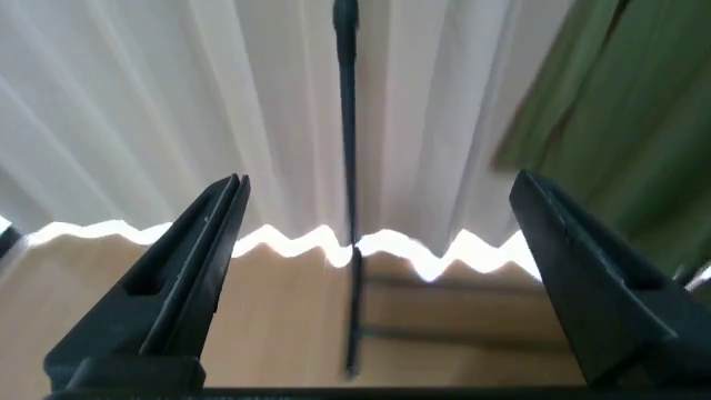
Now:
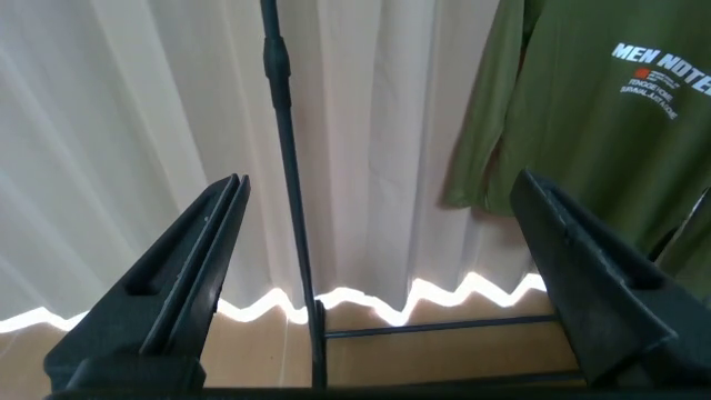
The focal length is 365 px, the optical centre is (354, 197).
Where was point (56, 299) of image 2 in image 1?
[132, 214]
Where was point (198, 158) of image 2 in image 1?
[259, 100]
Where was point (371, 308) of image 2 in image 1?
[407, 259]
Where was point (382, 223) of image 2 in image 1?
[431, 179]
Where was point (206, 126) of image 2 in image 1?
[268, 69]
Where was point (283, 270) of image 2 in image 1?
[330, 210]
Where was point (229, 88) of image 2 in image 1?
[293, 31]
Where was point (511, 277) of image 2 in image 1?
hidden
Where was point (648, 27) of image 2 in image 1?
out of view
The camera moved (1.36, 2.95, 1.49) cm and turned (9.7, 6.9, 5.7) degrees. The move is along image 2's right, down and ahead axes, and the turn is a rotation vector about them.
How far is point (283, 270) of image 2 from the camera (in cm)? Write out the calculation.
In image 1: (330, 210)
Lens distortion: small
Corrected for the turn = (330, 210) rotated by (-9.7, -6.9, -5.7) degrees = (289, 278)
Parallax in y = 278 - 270 = 8 px, too small to triangulate
Depth by eye ≈ 101.3 cm
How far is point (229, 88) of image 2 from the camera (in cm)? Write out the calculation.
In image 1: (293, 31)
Lens distortion: small
Corrected for the turn = (293, 31) rotated by (-9.7, -6.9, -5.7) degrees = (239, 106)
Parallax in y = 106 - 88 = 18 px
Pixels from centre = 106 - 197 = -91 px
Depth = (focal length * move down - pixels from centre * move ahead) / parallax = (365 * 2.95 - (-91) * 1.49) / 18 = (1076.75 - (-135.59)) / 18 = 1212.34 / 18 = 67.4 cm
